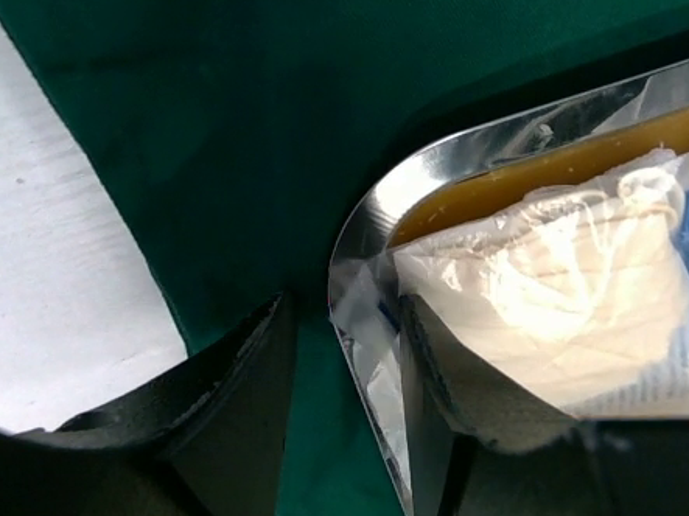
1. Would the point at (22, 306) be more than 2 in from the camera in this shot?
Yes
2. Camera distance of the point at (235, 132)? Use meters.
0.124
